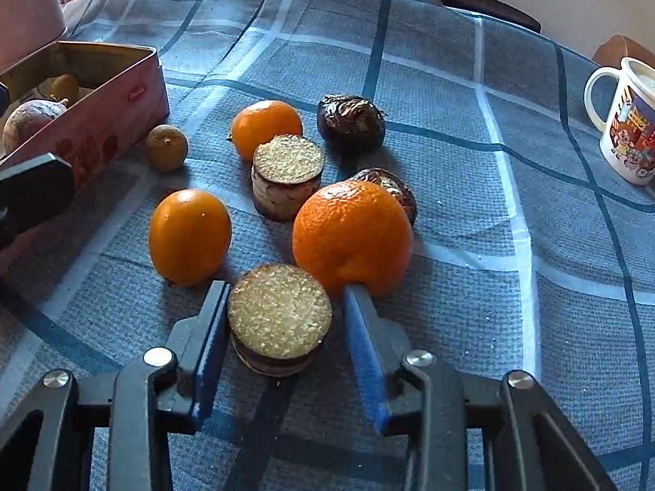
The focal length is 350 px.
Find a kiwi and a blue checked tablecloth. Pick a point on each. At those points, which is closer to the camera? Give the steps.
Kiwi: at (167, 147), depth ≈ 18.3 cm
Blue checked tablecloth: at (536, 321), depth ≈ 12.3 cm
Depths: 12.3 < 18.3
Closer: blue checked tablecloth
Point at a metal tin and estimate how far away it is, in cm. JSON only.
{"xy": [99, 127], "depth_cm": 18.2}
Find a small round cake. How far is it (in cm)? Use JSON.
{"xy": [287, 173], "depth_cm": 15.7}
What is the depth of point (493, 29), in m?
0.292
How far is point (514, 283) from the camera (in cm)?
14.2
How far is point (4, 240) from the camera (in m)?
0.064
